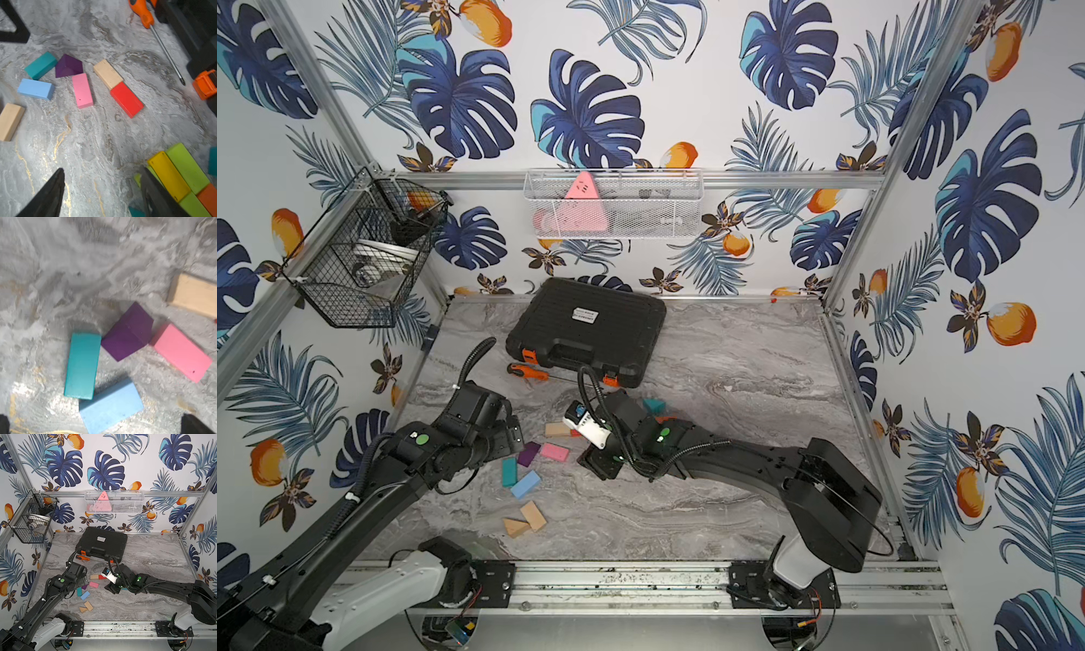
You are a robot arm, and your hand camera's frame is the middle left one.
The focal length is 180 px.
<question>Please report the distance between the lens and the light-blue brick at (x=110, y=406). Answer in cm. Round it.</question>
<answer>18 cm</answer>
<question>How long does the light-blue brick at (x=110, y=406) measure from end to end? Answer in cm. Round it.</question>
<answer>6 cm</answer>
